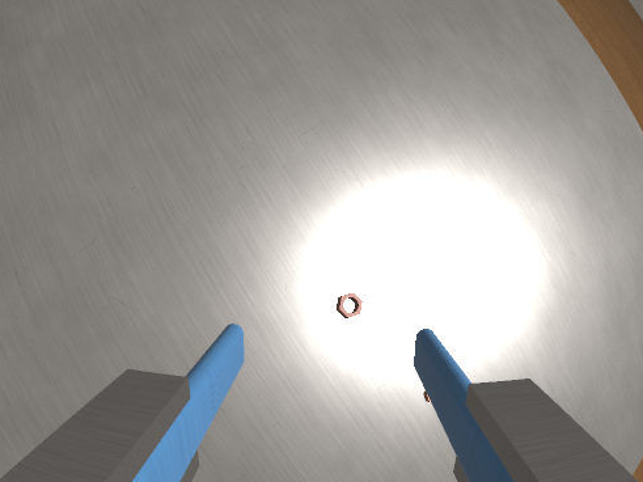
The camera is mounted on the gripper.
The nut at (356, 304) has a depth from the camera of 226 mm.
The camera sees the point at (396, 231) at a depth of 247 mm.
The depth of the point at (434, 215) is 258 mm.
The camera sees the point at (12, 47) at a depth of 195 mm.
